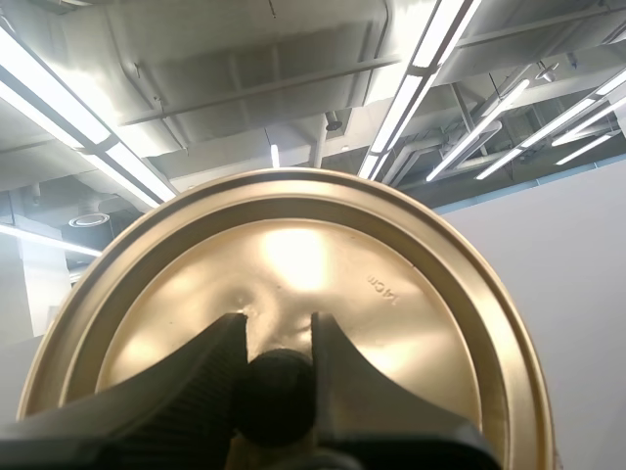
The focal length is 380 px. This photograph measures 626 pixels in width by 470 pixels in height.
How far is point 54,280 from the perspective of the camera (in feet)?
13.997

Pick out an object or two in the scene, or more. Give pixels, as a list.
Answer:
- lid (391,294)

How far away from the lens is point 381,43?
2.160m

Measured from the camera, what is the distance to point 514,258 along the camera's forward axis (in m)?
0.595

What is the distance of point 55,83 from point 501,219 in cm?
178.8

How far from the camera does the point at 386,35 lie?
2106 millimetres

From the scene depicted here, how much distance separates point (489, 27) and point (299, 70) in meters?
1.208

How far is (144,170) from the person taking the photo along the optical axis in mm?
2541

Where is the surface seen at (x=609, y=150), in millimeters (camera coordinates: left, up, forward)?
(-4310, 1243, 5596)

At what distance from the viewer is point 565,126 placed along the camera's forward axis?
16.683ft

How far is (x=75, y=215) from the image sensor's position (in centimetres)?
364.4

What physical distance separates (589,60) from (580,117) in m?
1.527

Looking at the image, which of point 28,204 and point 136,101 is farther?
point 28,204

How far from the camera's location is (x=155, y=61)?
182.3 cm

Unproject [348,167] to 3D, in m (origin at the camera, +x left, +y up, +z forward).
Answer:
(-0.379, 0.871, 5.036)

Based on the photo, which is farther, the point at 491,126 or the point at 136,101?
the point at 491,126

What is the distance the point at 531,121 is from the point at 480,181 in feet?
3.633

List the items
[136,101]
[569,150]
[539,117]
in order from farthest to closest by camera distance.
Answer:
[569,150] → [539,117] → [136,101]
